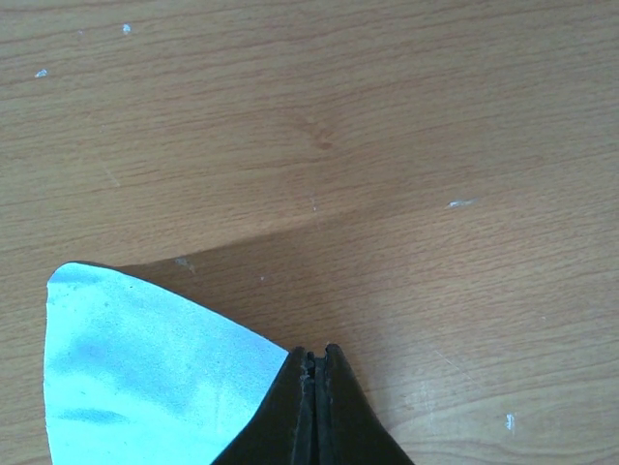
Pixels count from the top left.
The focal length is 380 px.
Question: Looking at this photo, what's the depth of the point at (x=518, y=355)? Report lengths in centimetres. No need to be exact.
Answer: 14 centimetres

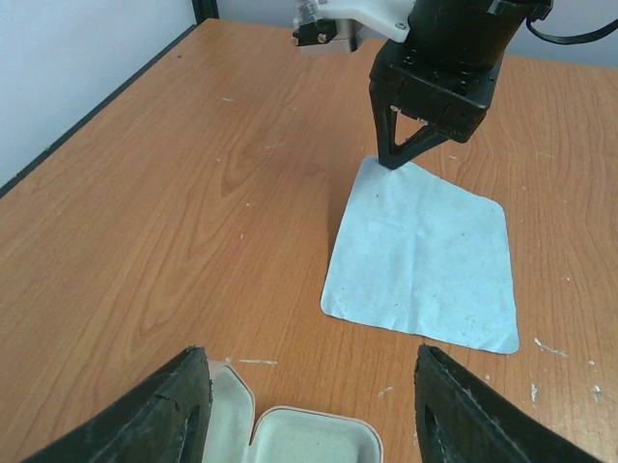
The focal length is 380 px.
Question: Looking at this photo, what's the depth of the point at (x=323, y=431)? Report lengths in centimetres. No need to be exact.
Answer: 21 centimetres

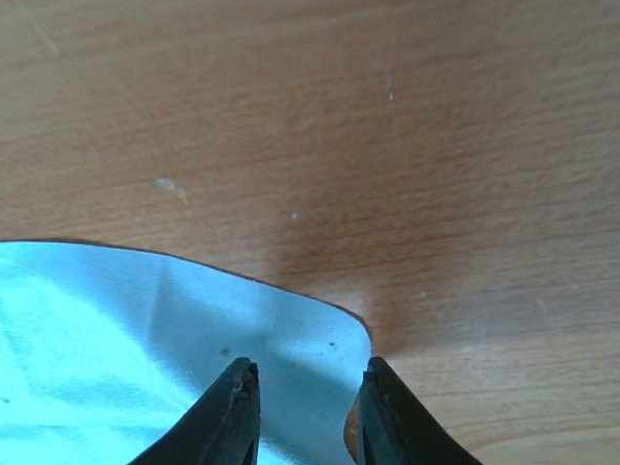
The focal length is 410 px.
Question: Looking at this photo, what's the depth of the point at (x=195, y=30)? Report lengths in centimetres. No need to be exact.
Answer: 8 centimetres

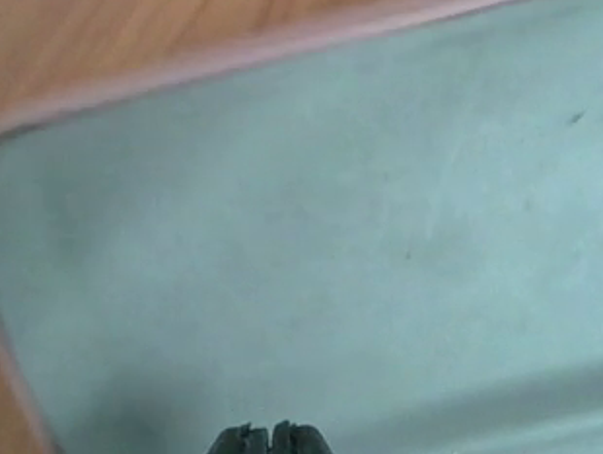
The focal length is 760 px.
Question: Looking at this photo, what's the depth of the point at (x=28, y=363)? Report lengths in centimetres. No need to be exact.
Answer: 14 centimetres

